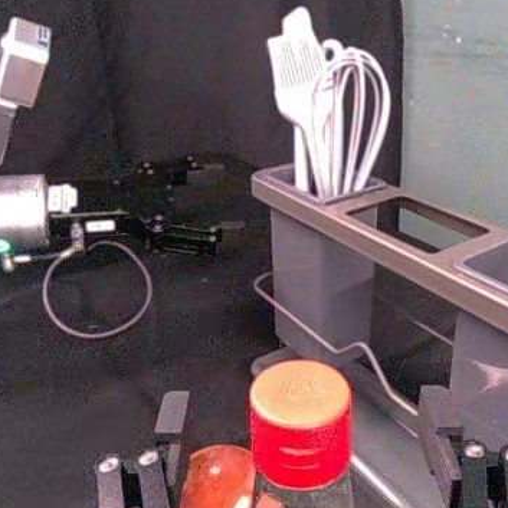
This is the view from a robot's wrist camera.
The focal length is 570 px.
What's the minimum gripper opening that fits around the red cap? A rough figure will do. Answer: Around 1 in
Depth reading at the red cap? A rough figure will do. Answer: Around 6 in
